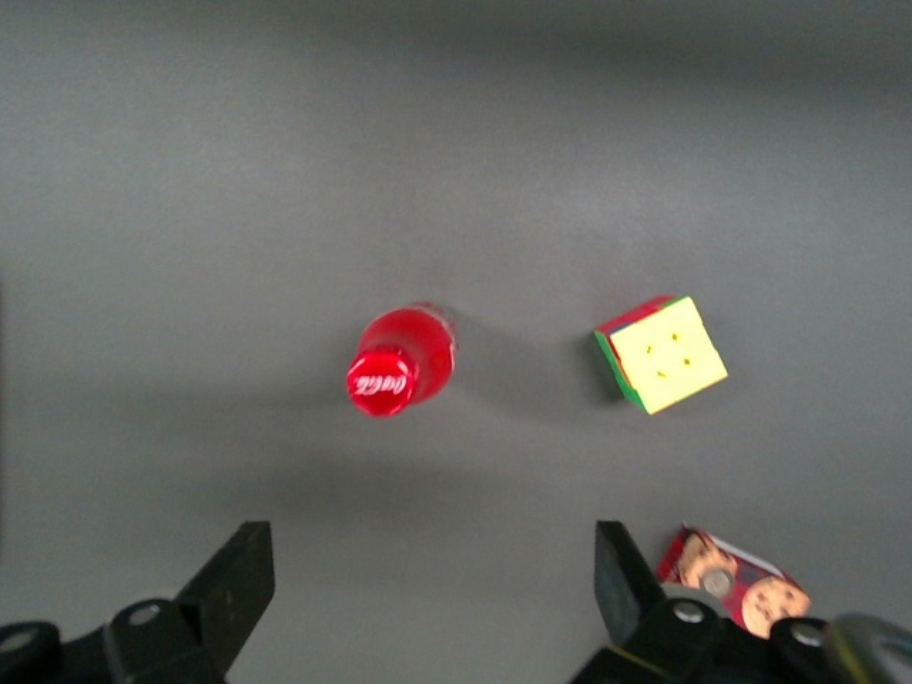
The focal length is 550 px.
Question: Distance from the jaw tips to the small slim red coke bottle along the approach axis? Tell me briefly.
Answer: Roughly 70 mm.

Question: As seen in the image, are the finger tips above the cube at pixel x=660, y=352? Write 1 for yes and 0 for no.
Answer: 0.

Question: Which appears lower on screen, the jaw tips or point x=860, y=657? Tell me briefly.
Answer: Point x=860, y=657 is lower in the picture.

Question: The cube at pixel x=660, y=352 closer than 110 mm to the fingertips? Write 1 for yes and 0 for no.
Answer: 0

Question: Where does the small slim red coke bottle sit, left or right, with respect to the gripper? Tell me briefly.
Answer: Left, I think.

